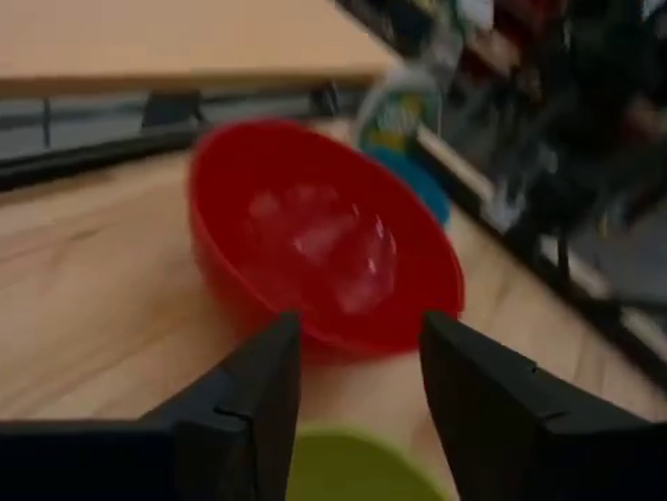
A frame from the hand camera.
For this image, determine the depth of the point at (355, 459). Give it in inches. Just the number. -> 11.4
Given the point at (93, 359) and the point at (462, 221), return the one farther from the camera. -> point at (462, 221)
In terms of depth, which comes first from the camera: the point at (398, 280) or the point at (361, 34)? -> point at (398, 280)
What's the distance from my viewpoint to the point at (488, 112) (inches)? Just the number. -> 135.5
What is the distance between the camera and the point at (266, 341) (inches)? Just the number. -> 3.3
